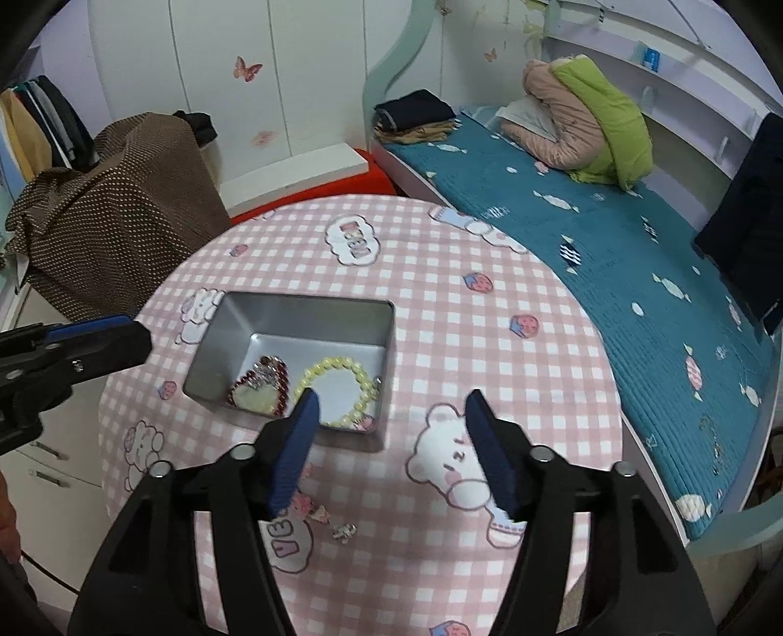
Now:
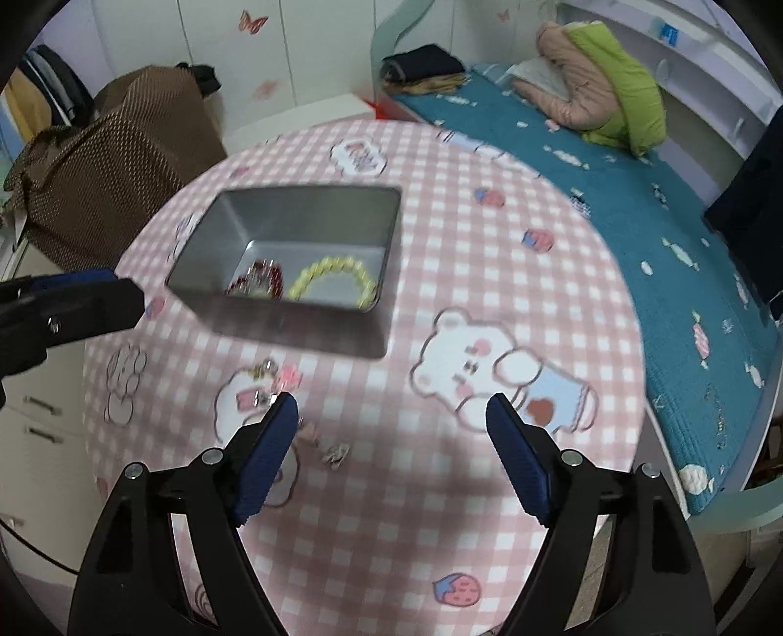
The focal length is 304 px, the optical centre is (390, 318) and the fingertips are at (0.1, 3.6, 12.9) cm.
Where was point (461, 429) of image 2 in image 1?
[451, 508]
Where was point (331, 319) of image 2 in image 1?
[335, 429]
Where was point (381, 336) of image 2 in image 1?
[379, 437]
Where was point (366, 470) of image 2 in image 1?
[370, 544]
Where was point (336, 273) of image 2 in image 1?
[337, 370]
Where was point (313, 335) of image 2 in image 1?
[320, 434]
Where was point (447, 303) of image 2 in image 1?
[437, 398]
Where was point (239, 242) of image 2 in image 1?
[243, 334]
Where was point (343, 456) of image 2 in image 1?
[351, 534]
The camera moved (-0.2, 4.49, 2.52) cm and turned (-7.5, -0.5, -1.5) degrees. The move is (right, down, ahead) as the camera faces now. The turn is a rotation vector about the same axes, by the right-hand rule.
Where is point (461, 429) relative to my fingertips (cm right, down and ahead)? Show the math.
In image 1: (451, 508)
Lens distortion: too large to triangulate
Depth: about 17.5 cm
Right of the camera: about 4.4 cm
Down from the camera: about 6.9 cm
From the fingertips = (right, down, depth) - fingertips = (4.4, 6.9, 17.5) - (0.1, 3.6, 12.9) = (4.3, 3.3, 4.6) cm
Would the fingertips close on that exact spot? no
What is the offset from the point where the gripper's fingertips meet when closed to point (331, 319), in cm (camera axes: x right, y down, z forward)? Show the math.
In image 1: (335, 429)
Lens distortion: too large to triangulate
Depth: about 15.4 cm
Right of the camera = (x - centre x) * depth / focal length = (331 - 390) * 15.4 / 304 = -3.0 cm
Down from the camera = (y - centre y) * depth / focal length = (319 - 318) * 15.4 / 304 = 0.1 cm
From the fingertips = (right, down, depth) - fingertips = (-3.0, 0.1, 15.4) - (0.1, 3.6, 12.9) = (-3.1, -3.5, 2.5) cm
Would the fingertips close on that exact spot? no
